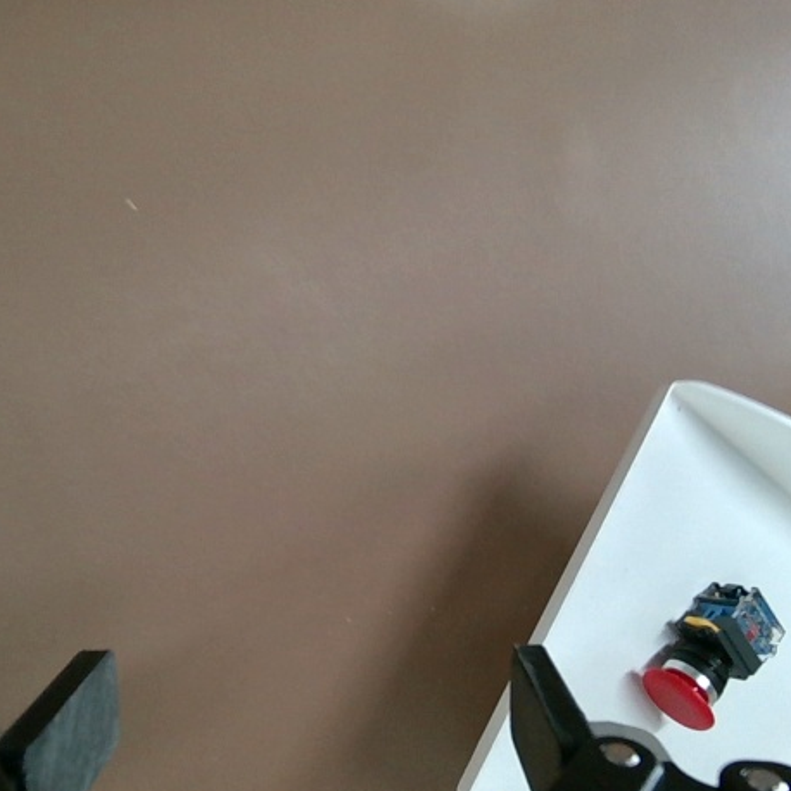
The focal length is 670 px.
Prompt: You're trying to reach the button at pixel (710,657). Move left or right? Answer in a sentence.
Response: The button at pixel (710,657) is positioned to the gripper's right.

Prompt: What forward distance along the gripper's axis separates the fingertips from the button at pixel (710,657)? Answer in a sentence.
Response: The remaining forward travel before the fingers are even with the button at pixel (710,657) is 17.7 centimetres.

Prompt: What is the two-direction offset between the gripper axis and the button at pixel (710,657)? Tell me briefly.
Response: You'd move 19.4 centimetres right and 8.3 centimetres down.

